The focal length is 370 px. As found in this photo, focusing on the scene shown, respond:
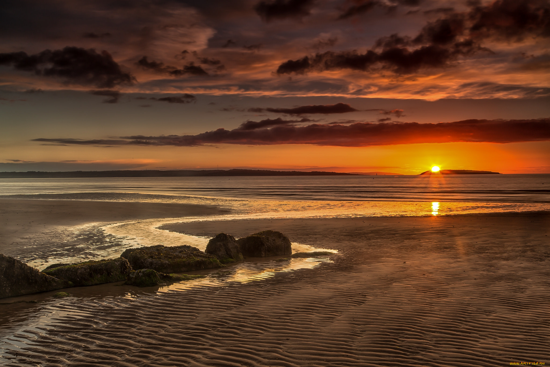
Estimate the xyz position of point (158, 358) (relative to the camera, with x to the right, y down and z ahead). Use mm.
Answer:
(-1699, 2542, 5348)

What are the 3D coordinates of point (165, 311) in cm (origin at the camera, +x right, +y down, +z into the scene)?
(-220, 258, 742)

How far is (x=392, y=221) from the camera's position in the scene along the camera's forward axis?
23156 millimetres

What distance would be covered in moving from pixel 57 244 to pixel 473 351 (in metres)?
15.7

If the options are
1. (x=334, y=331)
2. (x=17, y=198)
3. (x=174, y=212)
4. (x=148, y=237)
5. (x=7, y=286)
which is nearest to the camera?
(x=334, y=331)

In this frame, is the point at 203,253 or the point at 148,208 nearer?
the point at 203,253

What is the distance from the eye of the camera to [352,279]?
32.3 feet

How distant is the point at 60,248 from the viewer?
1452 centimetres

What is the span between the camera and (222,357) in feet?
17.7

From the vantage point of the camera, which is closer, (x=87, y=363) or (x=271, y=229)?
(x=87, y=363)

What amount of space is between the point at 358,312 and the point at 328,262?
199 inches

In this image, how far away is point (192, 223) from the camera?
22.7 meters

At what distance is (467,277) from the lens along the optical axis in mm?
9875

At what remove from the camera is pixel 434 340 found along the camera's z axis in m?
5.90

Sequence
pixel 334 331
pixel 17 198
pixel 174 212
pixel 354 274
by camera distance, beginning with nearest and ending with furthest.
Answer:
pixel 334 331
pixel 354 274
pixel 174 212
pixel 17 198

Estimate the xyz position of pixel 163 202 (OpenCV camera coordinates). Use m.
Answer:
(-11.99, 2.09, 39.47)

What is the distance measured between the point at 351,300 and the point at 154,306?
421 centimetres

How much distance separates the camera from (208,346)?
576cm

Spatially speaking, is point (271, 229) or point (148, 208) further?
point (148, 208)

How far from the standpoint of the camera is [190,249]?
1212 cm

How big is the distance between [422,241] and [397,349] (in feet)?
37.4

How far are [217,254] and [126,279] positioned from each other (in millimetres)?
3395

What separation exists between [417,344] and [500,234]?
1476 cm
